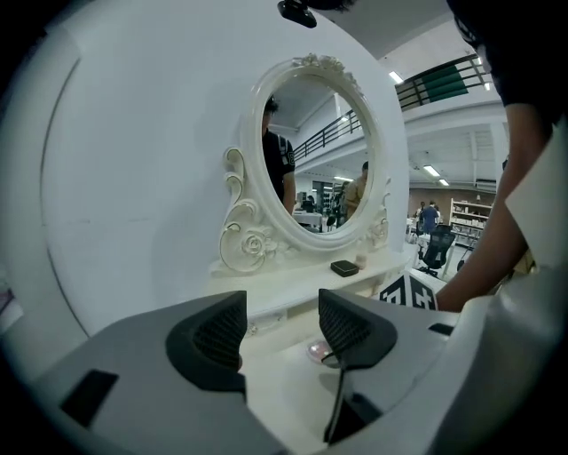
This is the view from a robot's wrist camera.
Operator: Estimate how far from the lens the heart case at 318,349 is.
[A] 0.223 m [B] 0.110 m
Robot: A
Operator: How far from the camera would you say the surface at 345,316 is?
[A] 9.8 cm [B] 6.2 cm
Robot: B
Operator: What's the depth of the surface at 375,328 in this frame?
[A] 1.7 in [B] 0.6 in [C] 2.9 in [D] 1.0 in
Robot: A
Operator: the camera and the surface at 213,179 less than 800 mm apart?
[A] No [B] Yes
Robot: B
